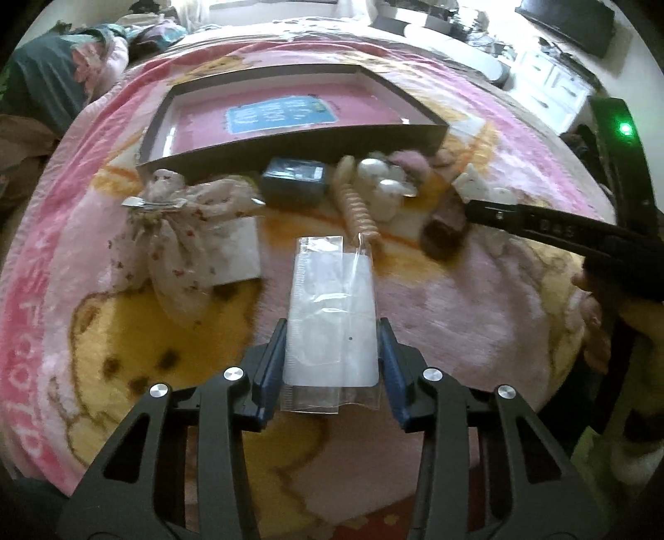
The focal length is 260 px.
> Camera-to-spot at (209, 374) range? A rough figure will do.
around 11 cm
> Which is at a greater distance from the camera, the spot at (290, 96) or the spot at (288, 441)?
the spot at (290, 96)
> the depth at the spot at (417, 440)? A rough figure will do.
around 11 cm
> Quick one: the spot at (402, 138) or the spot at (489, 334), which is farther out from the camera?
the spot at (402, 138)
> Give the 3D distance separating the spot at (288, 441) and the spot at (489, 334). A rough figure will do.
around 14 cm
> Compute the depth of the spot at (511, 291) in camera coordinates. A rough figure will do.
around 16 cm
